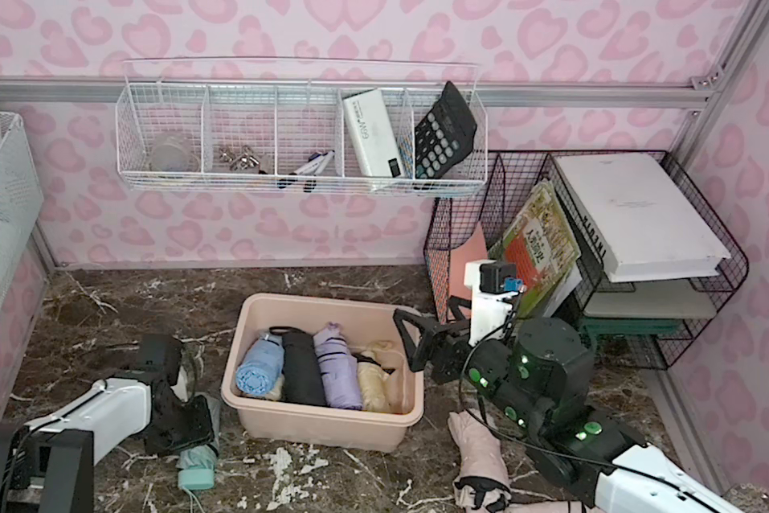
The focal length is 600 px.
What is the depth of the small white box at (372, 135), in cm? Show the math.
Edges: (360, 93), (383, 177)
True size ≈ 13.1 cm
Size in pixels = √((383 − 360)² + (177 − 93)²) = 87 px
Distance = focal length × true size ÷ size in pixels = 600 × 13.1 ÷ 87 = 90.3 cm
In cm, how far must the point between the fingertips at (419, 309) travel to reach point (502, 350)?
12.9
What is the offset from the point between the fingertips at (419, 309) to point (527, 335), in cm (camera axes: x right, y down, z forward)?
7.0, 2.7, -17.9
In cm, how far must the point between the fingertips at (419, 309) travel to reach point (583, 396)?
22.7
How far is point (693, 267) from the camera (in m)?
0.922
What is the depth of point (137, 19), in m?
0.907
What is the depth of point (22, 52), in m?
0.938
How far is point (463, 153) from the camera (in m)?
0.911
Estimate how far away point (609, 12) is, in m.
0.900
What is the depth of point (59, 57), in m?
0.940
